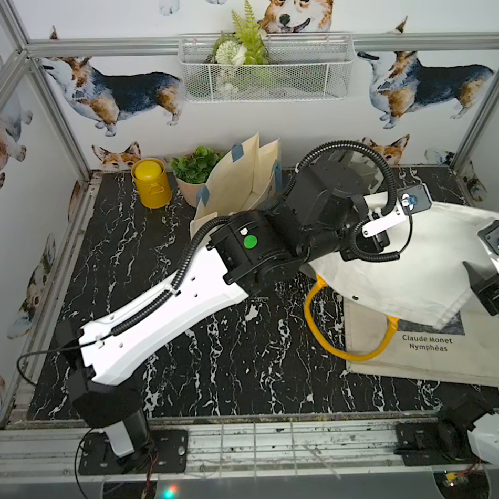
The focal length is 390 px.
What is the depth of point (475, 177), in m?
1.213
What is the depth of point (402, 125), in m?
1.163
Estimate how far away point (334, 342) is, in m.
0.892
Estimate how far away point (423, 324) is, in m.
0.686
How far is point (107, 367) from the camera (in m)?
0.400
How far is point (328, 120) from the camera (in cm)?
115.0
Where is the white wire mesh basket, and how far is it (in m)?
(298, 68), 0.863 m
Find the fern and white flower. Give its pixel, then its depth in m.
(235, 50), 0.840 m
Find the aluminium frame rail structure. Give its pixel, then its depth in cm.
(338, 456), 75.4 cm
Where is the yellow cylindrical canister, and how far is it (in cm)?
(153, 187), 108.1 cm
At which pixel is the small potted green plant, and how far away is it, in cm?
(191, 172), 104.5 cm
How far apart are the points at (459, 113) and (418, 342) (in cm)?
67.0
